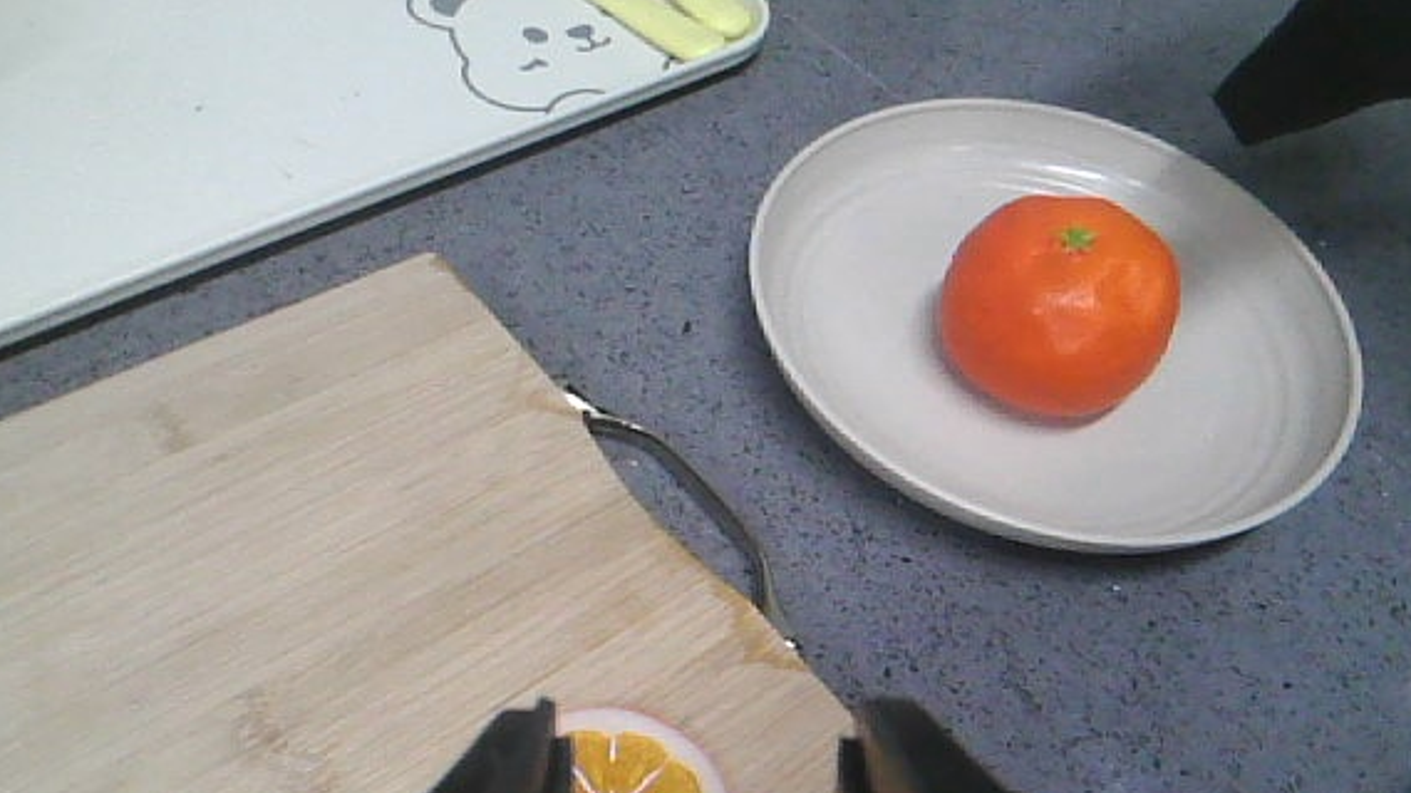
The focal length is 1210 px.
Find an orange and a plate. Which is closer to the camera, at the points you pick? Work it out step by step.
Orange: at (1060, 291), depth ≈ 36.1 cm
Plate: at (1241, 422), depth ≈ 40.6 cm
Compare the depths: 36.1 < 40.6
Answer: orange
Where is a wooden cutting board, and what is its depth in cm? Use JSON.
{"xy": [234, 588], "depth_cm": 31.1}
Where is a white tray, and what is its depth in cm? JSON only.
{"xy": [140, 120], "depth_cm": 43.0}
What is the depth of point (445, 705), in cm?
29.8
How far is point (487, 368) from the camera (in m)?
0.364
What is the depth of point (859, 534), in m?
0.364
